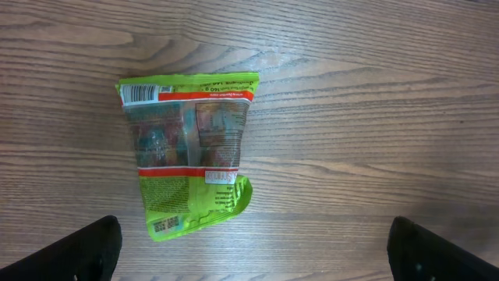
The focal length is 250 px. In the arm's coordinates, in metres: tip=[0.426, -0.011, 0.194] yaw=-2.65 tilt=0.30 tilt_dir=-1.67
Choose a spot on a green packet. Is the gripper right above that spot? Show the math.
Green packet: at (185, 109)
Spot straight below the gripper: (222, 144)
Error right in the image ≈ -0.034 m
Error up in the image ≈ 0.032 m
Image right, in the arm's axes = (cos(yaw), sin(yaw)) = (cos(-2.65), sin(-2.65)) = (-0.882, -0.472)
Image up, in the arm's axes = (-sin(yaw), cos(yaw)) = (0.472, -0.882)
Move = error right · image right + error up · image up = -0.034 · (-0.882, -0.472) + 0.032 · (0.472, -0.882) = (0.045, -0.012) m
Goal = tip + move = (0.426, -0.011) + (0.045, -0.012) = (0.471, -0.023) m
Distance to move = √(0.045² + (-0.012)²) = 0.047 m
Lined up (within 0.02 m)? 0.047 ≥ 0.02, so no
